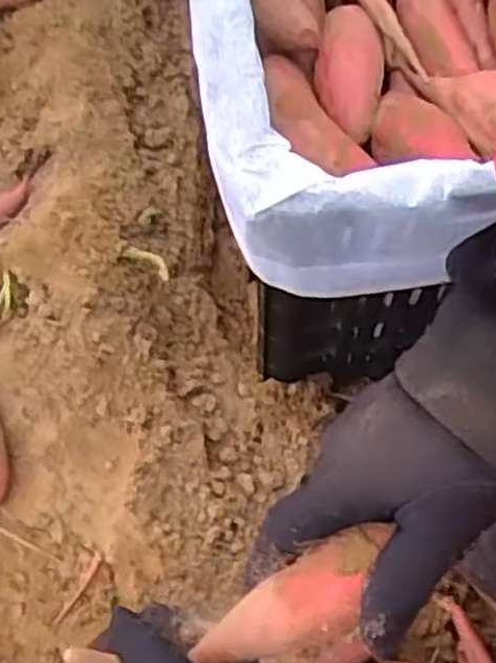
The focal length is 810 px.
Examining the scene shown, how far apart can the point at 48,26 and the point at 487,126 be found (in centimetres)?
44.6

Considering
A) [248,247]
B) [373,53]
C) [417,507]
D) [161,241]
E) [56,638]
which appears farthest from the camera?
[161,241]

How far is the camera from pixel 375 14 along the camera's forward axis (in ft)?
2.079

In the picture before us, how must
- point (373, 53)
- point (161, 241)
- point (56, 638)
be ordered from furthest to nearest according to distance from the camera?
point (161, 241)
point (373, 53)
point (56, 638)

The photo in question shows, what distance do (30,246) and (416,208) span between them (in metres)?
0.339

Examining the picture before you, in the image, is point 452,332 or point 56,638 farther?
point 56,638

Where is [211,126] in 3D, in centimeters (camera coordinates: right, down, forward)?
(-2.2, -12.4, 50.6)

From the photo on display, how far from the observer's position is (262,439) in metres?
0.637

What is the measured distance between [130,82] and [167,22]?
0.305ft

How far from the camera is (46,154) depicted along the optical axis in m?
0.720

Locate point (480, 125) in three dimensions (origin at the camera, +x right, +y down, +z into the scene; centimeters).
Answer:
(16.1, -14.1, 56.2)

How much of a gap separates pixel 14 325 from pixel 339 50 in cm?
32.9

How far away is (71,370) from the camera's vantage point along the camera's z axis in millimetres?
628

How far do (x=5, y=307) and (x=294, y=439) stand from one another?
25.3 centimetres

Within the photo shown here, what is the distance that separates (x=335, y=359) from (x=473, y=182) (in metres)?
0.235

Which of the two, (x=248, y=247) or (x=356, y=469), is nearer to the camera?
(x=356, y=469)

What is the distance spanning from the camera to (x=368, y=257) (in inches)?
19.22

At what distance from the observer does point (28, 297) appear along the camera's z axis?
25.41 inches

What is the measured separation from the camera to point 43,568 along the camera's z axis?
0.598 meters

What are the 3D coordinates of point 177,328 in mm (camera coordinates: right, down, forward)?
(-58, -2, 671)

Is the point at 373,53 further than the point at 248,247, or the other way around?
the point at 373,53

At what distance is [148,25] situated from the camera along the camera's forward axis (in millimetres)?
807

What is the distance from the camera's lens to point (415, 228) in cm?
47.3
